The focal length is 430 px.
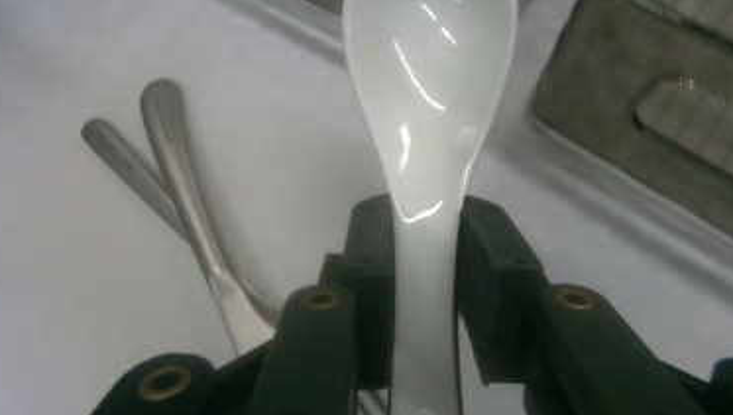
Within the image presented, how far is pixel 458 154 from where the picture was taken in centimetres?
8.1

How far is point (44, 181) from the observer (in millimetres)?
202

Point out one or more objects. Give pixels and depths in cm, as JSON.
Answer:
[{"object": "glossy white ceramic soup spoon", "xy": [429, 91], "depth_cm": 8.2}]

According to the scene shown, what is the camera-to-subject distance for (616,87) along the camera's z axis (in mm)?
140

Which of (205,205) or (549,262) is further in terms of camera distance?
(205,205)

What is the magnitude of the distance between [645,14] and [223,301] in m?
0.173

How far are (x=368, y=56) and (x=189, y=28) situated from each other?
0.564ft

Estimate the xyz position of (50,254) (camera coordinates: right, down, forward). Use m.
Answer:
(-0.137, 0.020, 0.191)

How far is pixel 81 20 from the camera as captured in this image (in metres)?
0.228

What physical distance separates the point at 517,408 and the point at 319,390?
0.130 meters

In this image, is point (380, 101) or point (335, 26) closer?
point (380, 101)

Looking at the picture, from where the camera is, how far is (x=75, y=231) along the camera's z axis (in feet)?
0.632

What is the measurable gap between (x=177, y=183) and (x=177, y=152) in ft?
0.047

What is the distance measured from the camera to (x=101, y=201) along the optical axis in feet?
0.642

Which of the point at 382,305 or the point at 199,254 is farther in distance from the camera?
the point at 199,254

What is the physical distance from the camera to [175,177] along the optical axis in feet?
0.629

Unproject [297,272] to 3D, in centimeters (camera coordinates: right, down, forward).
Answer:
(-2.8, 2.6, 17.7)

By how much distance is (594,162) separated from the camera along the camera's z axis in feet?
0.578
